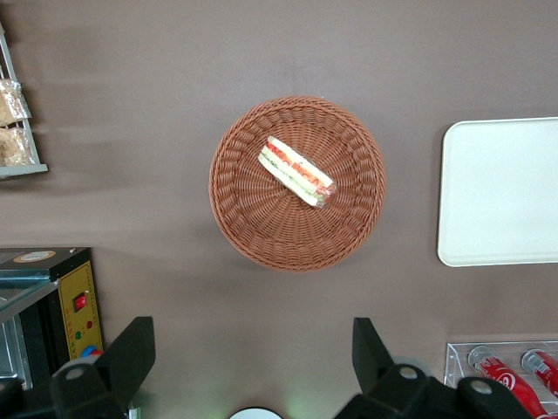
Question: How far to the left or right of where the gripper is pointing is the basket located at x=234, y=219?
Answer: Left: 68 millimeters.

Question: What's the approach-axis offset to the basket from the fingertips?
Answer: Approximately 440 millimeters.

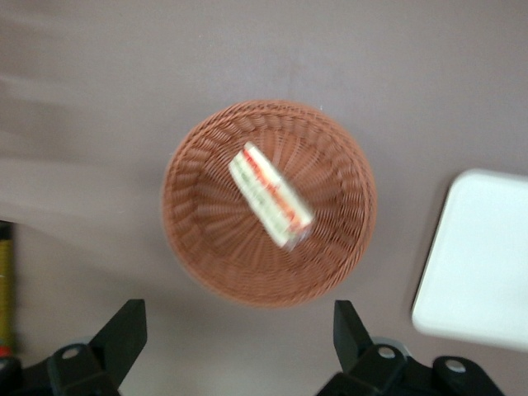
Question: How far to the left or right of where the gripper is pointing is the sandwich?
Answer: Right: 19 millimeters.

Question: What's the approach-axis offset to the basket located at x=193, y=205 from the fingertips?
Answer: Approximately 318 millimeters.

